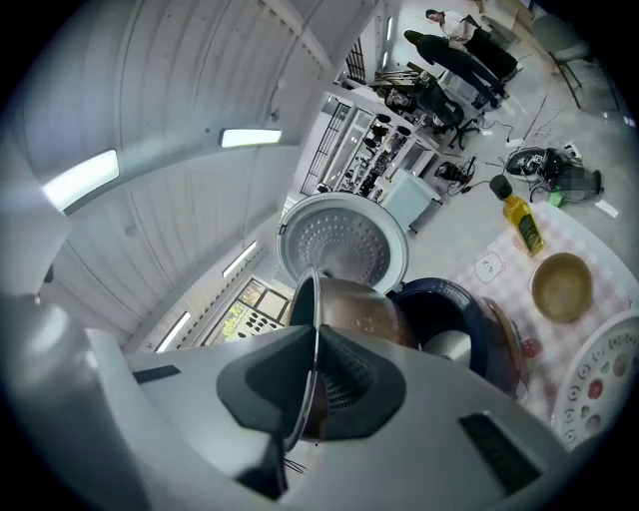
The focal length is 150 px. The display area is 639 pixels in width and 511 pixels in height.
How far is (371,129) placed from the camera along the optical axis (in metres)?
2.188

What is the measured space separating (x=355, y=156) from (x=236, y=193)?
2.476 meters

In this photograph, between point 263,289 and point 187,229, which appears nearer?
point 187,229

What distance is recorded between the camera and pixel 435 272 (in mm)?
1278

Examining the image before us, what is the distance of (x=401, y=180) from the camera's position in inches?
63.52

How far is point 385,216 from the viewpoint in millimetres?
227

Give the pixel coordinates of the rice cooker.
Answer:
(469, 309)

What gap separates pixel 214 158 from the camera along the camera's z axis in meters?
1.351

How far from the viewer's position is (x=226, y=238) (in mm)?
2830

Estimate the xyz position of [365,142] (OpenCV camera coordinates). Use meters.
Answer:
(0.872, -2.062, 2.350)

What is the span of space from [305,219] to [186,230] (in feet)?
7.717

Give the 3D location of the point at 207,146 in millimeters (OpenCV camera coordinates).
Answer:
(-1317, -1267, 1304)

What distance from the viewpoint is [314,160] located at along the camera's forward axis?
3684 millimetres

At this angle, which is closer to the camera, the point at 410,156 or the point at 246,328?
the point at 410,156

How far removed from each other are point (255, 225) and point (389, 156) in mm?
3424

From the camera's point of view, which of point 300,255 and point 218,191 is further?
point 218,191

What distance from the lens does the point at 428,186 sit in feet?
5.035

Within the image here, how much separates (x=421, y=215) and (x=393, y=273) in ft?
7.453
